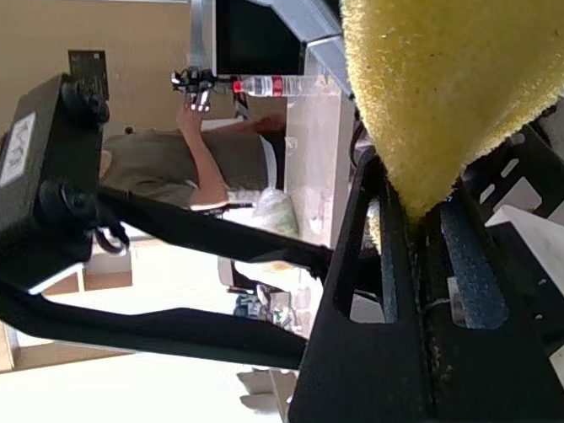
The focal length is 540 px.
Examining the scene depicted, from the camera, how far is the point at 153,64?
11.144 feet

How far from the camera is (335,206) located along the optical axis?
4.757ft

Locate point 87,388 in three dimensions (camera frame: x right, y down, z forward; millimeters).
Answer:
(-1205, 1112, 3642)

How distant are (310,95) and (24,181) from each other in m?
1.424

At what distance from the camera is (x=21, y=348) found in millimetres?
3618

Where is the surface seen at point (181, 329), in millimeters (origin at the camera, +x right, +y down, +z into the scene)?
(-41, 49, 237)

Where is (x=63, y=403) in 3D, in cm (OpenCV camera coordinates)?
(-133.5, 118.7, 361.6)

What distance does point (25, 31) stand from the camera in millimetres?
3136

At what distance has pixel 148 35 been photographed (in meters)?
3.305

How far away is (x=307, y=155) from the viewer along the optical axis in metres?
1.693

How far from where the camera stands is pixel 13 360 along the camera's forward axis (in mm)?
3569

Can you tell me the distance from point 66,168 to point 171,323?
0.082 metres

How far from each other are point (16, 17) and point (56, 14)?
195mm

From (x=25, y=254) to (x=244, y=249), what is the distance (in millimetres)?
142

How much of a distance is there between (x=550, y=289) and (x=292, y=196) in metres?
1.657

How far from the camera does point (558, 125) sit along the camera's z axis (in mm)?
1728

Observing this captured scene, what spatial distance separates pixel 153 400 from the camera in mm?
3711

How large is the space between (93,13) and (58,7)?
0.174 metres
